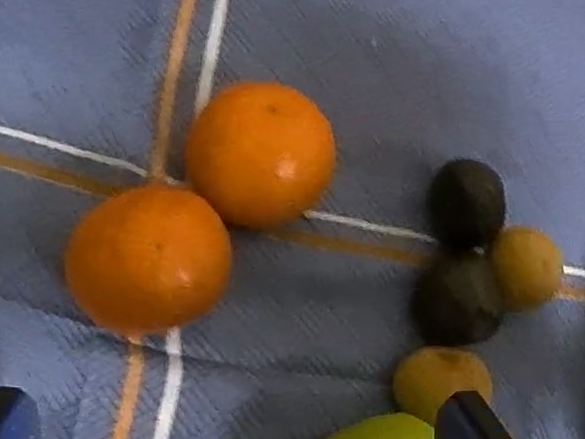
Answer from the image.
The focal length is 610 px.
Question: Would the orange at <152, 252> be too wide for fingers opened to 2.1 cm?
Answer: Yes.

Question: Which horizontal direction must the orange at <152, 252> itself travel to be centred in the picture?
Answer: right

